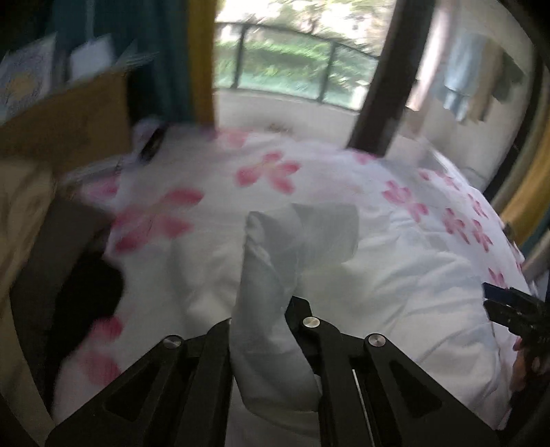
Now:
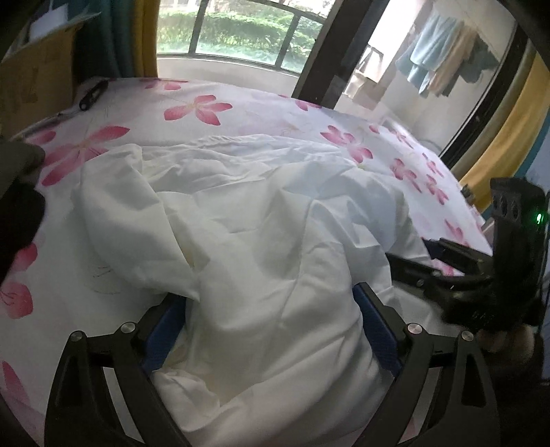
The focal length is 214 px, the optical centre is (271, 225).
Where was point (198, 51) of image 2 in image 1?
[239, 84]
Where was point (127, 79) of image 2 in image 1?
[186, 127]
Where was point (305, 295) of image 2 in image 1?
hidden
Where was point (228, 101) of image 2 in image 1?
[294, 160]
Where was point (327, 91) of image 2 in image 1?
[381, 136]
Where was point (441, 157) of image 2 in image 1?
[485, 192]
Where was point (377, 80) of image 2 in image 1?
[416, 109]
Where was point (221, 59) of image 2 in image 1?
[264, 94]
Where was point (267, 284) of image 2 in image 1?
hidden
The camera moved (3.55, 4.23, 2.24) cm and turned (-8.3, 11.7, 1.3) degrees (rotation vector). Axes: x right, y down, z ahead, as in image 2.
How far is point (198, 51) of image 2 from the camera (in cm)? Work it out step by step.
Same point in image 1: (239, 84)
Lens distortion: too large to triangulate
Estimated depth ≈ 118.7 cm
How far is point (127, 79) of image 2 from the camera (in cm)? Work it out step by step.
Same point in image 1: (186, 127)
Lens distortion: too large to triangulate
Estimated depth ≈ 24.2 cm
